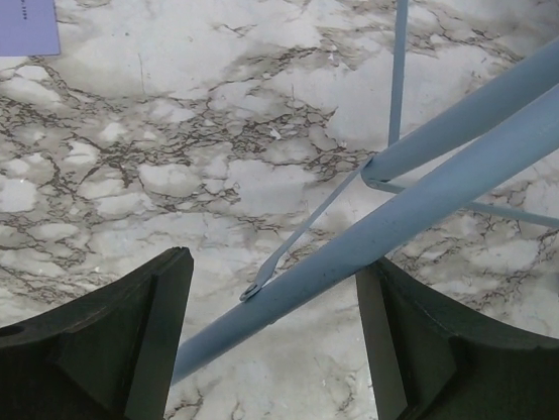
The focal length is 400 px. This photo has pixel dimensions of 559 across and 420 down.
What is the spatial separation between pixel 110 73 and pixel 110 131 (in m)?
0.042

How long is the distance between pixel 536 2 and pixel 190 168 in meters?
0.403

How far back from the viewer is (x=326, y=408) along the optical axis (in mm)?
266

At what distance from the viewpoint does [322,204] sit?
0.292m

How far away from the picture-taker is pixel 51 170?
249 millimetres

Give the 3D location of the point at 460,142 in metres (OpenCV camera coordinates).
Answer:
(0.088, -0.033, 0.189)

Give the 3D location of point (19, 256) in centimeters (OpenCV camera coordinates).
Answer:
(-15.3, 2.8, 23.5)

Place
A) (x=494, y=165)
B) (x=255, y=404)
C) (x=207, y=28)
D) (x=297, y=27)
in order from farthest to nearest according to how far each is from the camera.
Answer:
1. (x=297, y=27)
2. (x=207, y=28)
3. (x=255, y=404)
4. (x=494, y=165)

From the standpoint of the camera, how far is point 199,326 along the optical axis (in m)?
0.255

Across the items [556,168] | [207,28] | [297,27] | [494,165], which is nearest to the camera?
[494,165]

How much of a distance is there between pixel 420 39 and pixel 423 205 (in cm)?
29.8

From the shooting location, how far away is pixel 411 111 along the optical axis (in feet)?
1.092

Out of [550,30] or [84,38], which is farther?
[550,30]

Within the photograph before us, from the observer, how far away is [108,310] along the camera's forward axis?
87mm

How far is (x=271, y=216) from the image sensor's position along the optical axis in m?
0.282

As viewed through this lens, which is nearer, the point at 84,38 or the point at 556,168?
the point at 84,38

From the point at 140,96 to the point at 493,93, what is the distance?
0.217m

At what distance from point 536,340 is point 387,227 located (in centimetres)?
5.4

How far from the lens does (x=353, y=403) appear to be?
27.2cm

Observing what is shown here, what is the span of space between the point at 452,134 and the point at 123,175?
0.654 feet

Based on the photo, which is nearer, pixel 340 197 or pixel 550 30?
pixel 340 197

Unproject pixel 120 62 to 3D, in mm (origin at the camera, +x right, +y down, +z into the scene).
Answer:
(-110, -102, 274)

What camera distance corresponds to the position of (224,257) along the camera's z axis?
0.877 ft
